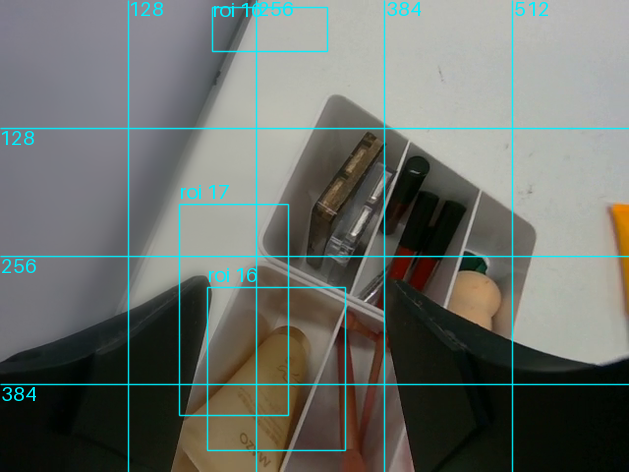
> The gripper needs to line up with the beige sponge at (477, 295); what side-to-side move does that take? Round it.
right 0.11 m
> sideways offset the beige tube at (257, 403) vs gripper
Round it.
left 0.02 m
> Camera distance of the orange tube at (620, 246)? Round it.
0.30 m
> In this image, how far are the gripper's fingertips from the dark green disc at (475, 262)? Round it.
0.17 m
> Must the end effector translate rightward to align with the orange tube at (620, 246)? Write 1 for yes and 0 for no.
1
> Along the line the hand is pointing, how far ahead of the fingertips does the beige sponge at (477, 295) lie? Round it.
0.04 m
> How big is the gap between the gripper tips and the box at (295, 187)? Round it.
0.06 m
